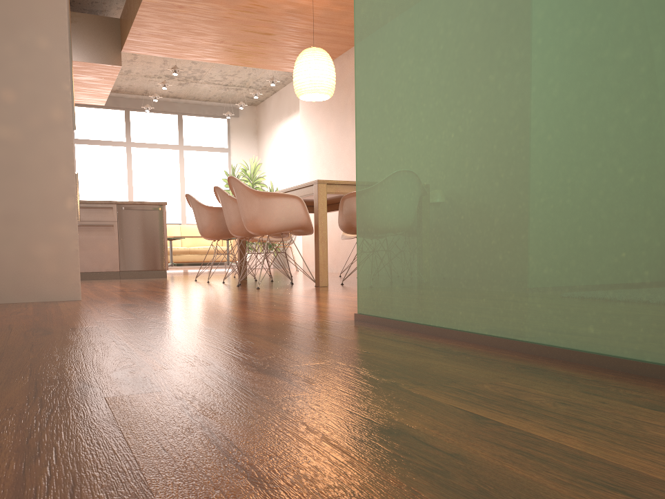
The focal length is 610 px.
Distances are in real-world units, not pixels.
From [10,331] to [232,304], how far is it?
122 centimetres

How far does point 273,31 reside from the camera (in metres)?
7.20

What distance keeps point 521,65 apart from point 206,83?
10.6 m

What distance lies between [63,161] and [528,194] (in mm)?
2937

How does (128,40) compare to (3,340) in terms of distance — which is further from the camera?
(128,40)

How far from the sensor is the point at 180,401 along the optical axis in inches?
40.2

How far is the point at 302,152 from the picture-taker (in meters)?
9.24

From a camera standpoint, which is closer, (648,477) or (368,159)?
(648,477)

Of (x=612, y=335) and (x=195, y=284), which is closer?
(x=612, y=335)

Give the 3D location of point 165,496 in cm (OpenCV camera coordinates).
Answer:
(-17, 25, 61)

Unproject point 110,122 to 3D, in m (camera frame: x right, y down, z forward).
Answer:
(-4.25, -2.42, 11.88)

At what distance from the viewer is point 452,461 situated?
0.70 meters

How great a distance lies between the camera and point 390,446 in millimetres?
761

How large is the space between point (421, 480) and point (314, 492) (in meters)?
0.12

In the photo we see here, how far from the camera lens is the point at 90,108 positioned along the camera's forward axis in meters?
11.7

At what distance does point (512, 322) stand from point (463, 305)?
0.20 m

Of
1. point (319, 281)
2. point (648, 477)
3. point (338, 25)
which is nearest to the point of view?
point (648, 477)

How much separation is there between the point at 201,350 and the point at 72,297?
7.58 ft

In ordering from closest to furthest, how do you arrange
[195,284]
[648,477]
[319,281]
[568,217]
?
[648,477] → [568,217] → [319,281] → [195,284]

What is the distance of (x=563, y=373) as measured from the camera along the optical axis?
1.22 metres

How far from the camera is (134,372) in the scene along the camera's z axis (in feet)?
4.23

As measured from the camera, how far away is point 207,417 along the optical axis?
92 cm

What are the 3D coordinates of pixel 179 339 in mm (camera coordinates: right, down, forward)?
(-457, 270, 1795)
